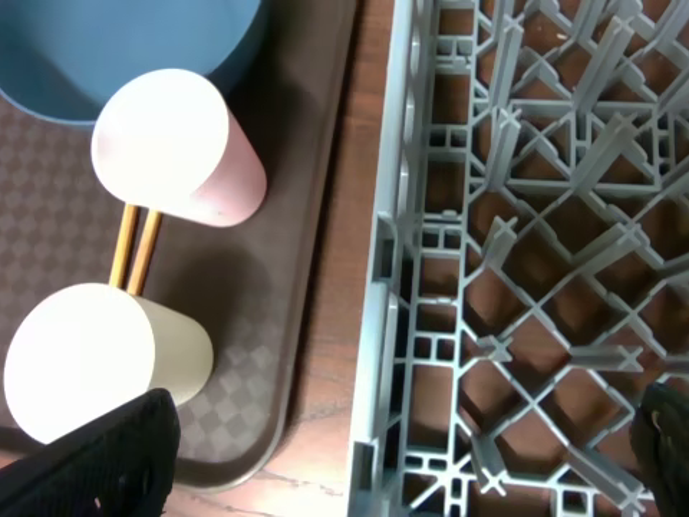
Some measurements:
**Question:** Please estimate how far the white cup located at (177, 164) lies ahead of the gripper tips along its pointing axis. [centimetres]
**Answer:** ~16.6 cm.

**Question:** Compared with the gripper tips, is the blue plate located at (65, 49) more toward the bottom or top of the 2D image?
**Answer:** Top.

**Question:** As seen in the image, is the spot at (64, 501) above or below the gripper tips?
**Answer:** Below.

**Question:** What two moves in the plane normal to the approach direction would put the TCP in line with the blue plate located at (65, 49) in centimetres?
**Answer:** Left: 25.1 cm, up: 6.9 cm.

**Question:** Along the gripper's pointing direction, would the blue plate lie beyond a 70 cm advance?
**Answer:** No.

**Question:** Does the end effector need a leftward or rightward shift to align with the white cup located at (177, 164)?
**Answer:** Left.

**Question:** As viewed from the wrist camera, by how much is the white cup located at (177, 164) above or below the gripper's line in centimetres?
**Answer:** Up: 1.5 cm.

